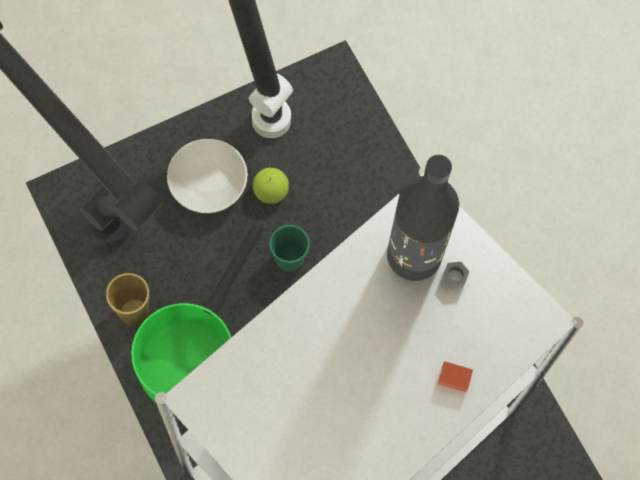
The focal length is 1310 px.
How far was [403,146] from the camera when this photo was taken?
2.44m

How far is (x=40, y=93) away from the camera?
7.079 ft

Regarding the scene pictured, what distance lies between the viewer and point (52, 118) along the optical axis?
2.14m

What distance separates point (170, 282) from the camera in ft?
7.68

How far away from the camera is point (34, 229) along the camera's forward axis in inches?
124.77

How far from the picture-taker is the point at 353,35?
3.38 m

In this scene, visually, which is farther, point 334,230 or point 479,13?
point 479,13

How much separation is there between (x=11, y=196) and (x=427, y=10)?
1.16m

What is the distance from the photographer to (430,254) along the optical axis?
1679 mm

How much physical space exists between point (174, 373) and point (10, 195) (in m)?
1.10

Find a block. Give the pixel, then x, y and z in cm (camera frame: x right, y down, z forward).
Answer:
(455,376), at (17.7, 17.8, 171.3)

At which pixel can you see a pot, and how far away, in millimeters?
[185, 332], 2306 millimeters

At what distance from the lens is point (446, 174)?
150.3 centimetres

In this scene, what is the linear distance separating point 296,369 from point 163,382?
0.60 metres

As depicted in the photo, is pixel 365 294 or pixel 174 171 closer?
pixel 365 294

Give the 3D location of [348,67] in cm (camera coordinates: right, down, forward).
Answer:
(5.4, -32.8, 249.9)

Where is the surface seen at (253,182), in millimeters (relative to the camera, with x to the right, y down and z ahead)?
(-120, -104, 2371)

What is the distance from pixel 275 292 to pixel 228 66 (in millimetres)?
1139

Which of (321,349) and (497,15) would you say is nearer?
(321,349)
